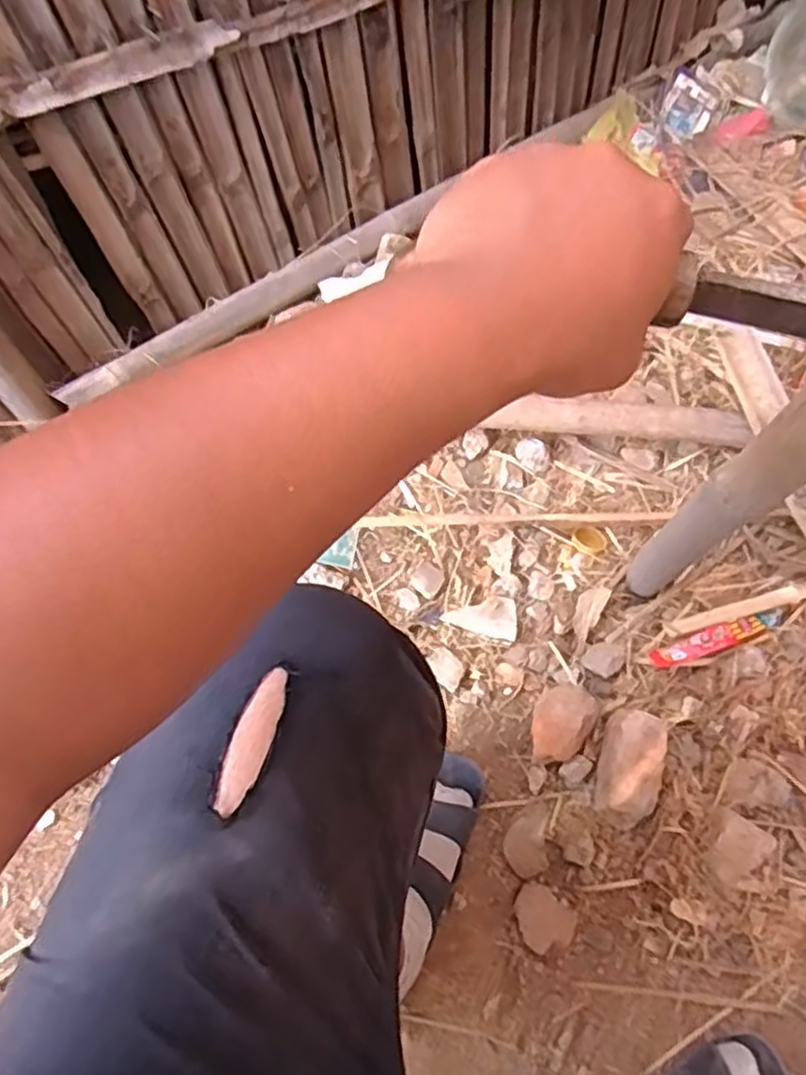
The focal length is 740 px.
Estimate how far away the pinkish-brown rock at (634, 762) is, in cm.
71.1
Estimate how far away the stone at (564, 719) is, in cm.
74.4
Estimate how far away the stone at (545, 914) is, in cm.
69.5
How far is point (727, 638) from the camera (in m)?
0.758
